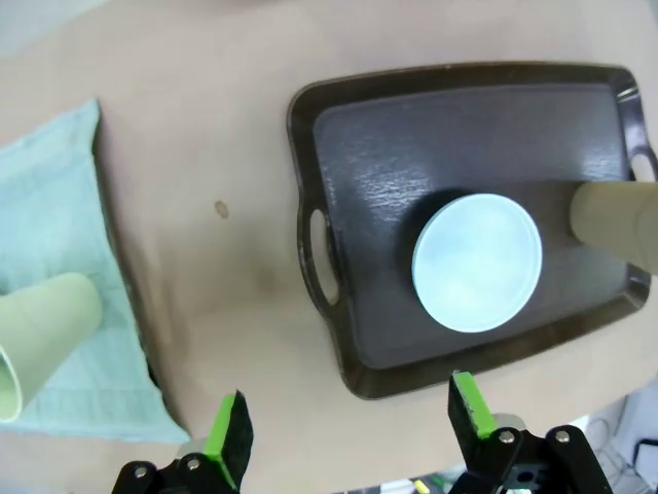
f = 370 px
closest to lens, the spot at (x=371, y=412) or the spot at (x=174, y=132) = spot at (x=174, y=132)
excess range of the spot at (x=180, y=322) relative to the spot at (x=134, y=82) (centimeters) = 5.6
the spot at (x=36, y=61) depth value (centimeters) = 24.4
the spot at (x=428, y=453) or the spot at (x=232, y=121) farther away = spot at (x=428, y=453)
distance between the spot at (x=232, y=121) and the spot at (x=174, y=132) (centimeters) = 5.2
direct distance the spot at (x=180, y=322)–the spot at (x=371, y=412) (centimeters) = 22.5
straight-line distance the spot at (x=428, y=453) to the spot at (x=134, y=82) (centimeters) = 52.4
